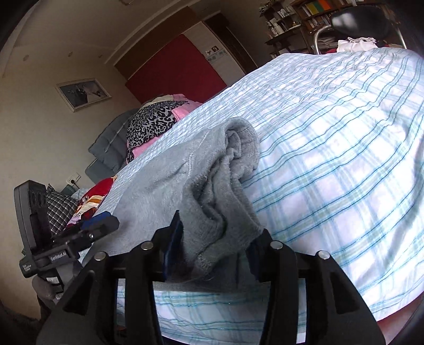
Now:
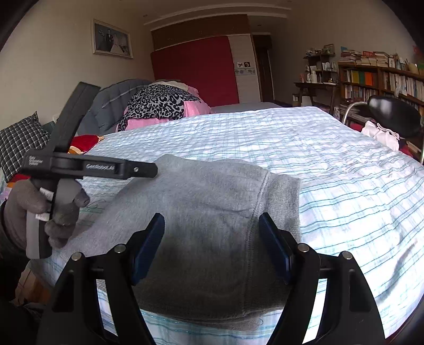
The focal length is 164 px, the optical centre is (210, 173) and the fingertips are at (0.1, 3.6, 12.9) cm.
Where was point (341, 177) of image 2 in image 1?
[310, 100]
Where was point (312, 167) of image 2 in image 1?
[284, 107]
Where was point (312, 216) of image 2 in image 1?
[278, 153]
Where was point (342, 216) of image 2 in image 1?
[315, 137]
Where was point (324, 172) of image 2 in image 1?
[295, 105]
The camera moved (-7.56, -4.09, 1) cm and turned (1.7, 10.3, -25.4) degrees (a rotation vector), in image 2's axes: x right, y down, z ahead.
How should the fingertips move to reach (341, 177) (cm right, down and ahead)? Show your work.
In image 1: (310, 100)
Lens distortion: too large to triangulate
Estimated depth ≈ 20.4 cm
Right of the camera ≈ 21.6 cm
Down from the camera ≈ 0.6 cm
From the fingertips = (right, down, depth) - fingertips = (21.6, 0.6, 20.4) - (0.1, 3.6, 12.9) = (21.5, -3.0, 7.5) cm
Between the fingers? no
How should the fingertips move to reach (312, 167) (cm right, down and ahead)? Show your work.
In image 1: (284, 107)
Lens distortion: too large to triangulate
Estimated depth ≈ 27.2 cm
Right of the camera ≈ 19.9 cm
Down from the camera ≈ -1.1 cm
From the fingertips = (right, down, depth) - fingertips = (19.9, -1.1, 27.2) - (0.1, 3.6, 12.9) = (19.8, -4.7, 14.3) cm
Between the fingers? no
